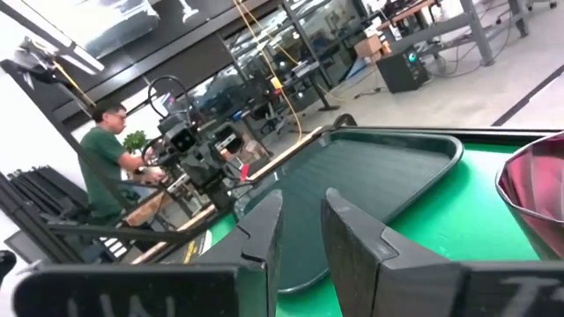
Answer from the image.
The camera is separated from the point at 298,115 by five hundred forty-seven centimetres.
In camera coordinates, the person at 105,167 has a depth of two hundred eight centimetres.
Measured from the camera, the point at 312,81 is five hundred twenty-five centimetres away.
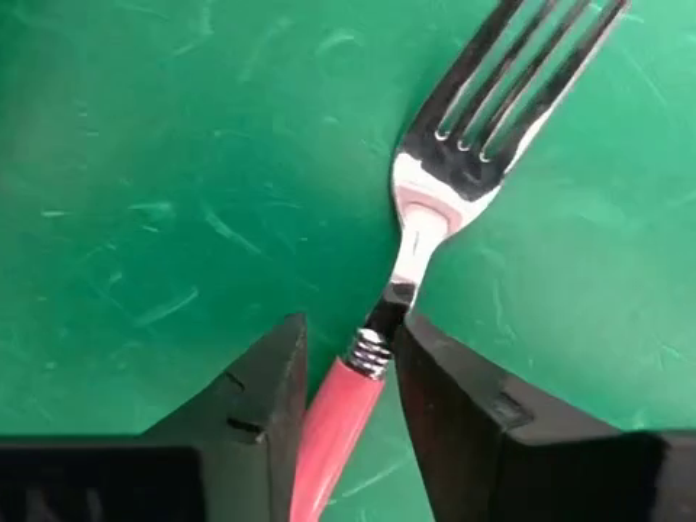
The camera is separated from the pink-handled fork at 437,189 by eleven centimetres.
In camera coordinates, the point at 456,361 has a depth of eight centimetres.
Measured from the camera, the point at 574,348 is thirteen centimetres away.
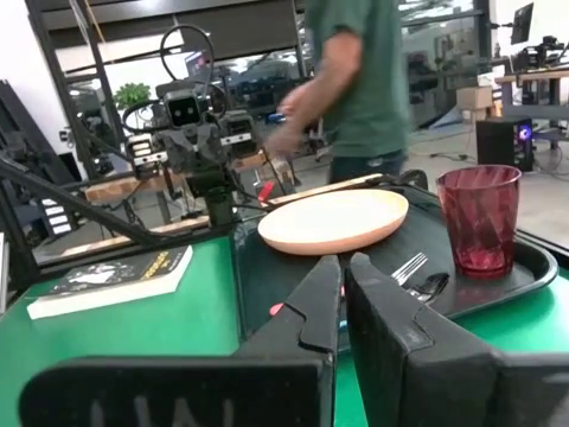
The camera is separated from the point at 248,74 by four hundred eighty-seven centimetres.
In camera coordinates, the cup at 479,220 has a depth of forty centimetres.
Measured from the camera, the point at 234,199 is eighty centimetres away.
